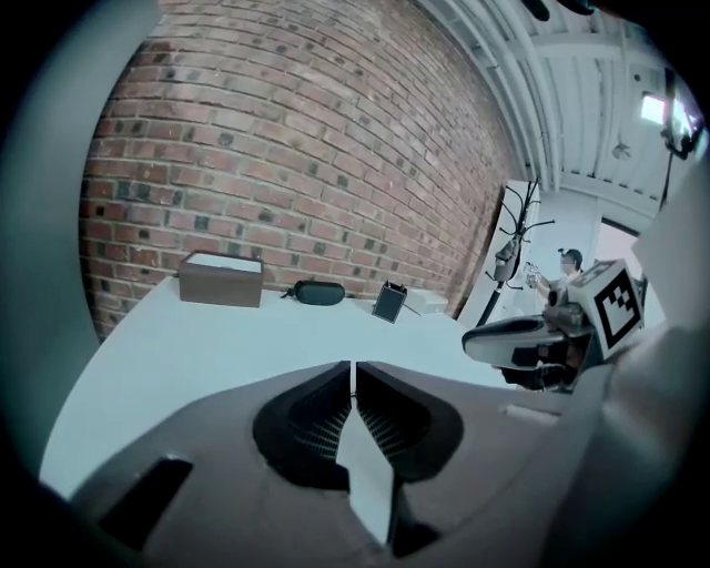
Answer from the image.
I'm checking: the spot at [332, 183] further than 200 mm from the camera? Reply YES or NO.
YES
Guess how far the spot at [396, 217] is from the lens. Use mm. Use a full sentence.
From where the picture was taken, the spot at [396, 217] is about 662 mm away.
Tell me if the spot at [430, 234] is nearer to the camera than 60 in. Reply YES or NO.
YES
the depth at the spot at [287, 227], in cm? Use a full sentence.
The range from the camera to the spot at [287, 227] is 47.5 cm.
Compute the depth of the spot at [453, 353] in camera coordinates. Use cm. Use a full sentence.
Seen from the camera, the spot at [453, 353] lies at a depth of 48.8 cm.
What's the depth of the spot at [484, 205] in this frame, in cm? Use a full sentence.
The estimated depth of the spot at [484, 205] from the camera is 102.3 cm.
